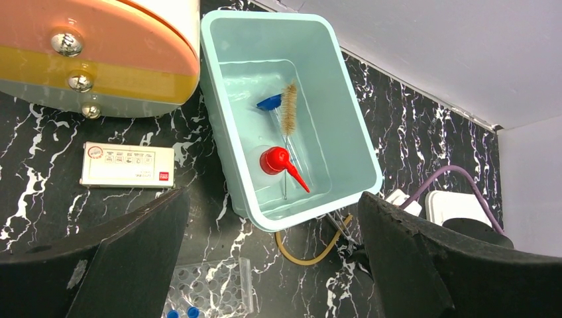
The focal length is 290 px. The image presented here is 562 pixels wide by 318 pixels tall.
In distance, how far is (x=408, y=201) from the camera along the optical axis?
15.97 inches

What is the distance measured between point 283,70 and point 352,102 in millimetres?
168

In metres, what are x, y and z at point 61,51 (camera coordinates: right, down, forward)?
(-0.171, -0.088, 0.225)

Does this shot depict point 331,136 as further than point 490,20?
No

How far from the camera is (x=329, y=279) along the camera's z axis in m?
0.509

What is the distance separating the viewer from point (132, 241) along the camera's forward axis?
9.2 cm

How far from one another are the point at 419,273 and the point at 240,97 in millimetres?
464

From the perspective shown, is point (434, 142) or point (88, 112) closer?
point (88, 112)

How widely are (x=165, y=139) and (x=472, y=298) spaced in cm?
44.4

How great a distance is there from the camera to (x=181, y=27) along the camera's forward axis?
0.256 m

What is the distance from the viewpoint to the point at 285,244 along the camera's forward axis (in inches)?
19.29

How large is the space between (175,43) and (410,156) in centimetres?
58.8

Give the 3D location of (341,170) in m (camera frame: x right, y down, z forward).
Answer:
(0.109, 0.014, 0.476)

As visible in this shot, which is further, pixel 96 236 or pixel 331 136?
pixel 331 136

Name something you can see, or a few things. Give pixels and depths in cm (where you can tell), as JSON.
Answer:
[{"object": "red-nozzled white squeeze bottle", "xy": [278, 161], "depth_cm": 35.2}, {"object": "bristle brush", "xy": [288, 109], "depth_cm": 48.3}, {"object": "blue-ended clear syringe", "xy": [270, 101]}]

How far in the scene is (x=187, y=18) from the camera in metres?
0.269

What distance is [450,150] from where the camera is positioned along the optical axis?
739mm

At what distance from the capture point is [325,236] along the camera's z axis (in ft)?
1.729
